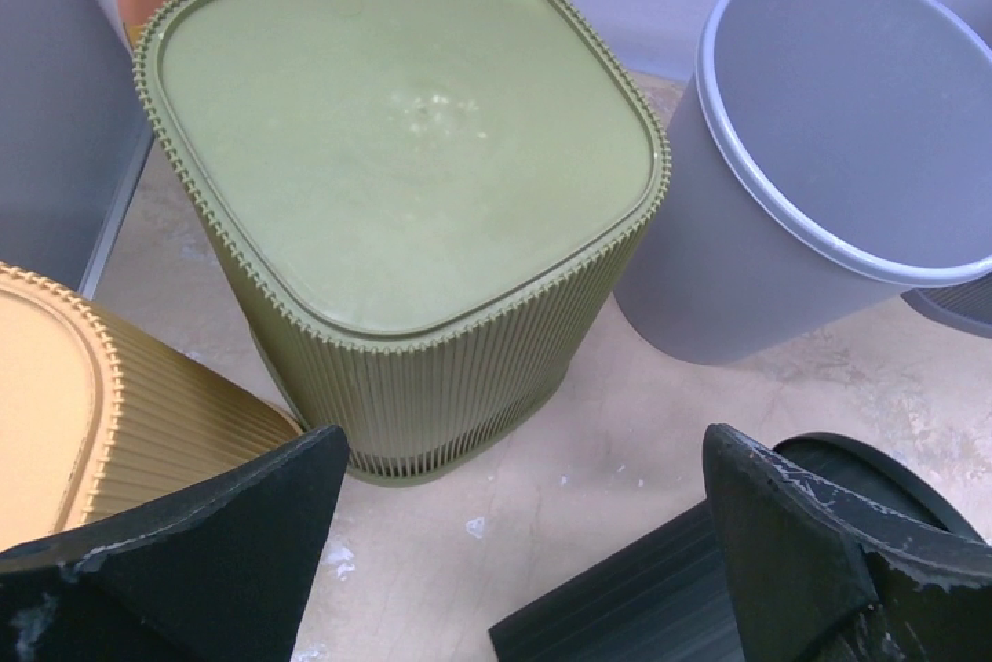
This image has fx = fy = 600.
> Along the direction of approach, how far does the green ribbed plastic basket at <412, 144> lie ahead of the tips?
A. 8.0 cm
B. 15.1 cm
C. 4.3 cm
B
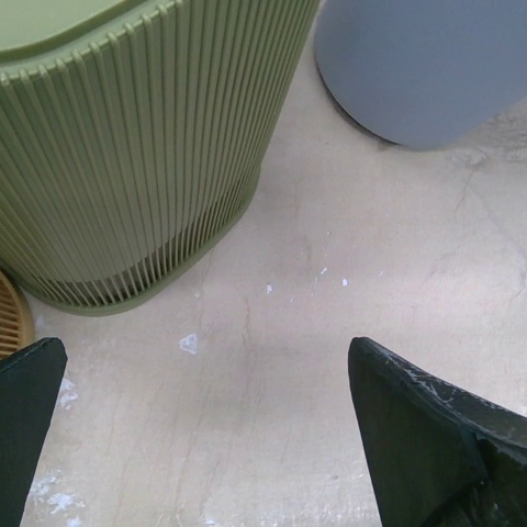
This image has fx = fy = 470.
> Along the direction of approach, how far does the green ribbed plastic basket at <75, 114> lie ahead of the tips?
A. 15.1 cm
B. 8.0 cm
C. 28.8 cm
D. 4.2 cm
D
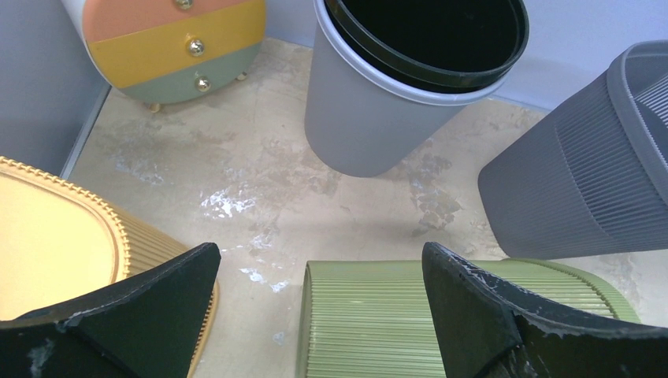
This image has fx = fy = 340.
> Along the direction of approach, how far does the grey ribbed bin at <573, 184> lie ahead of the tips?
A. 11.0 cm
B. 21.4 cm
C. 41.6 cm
B
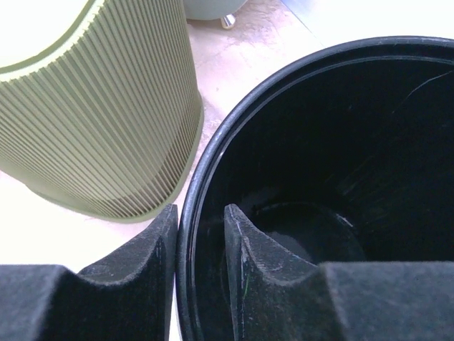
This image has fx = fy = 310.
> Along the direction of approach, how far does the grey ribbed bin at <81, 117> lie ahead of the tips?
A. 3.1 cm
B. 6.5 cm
B
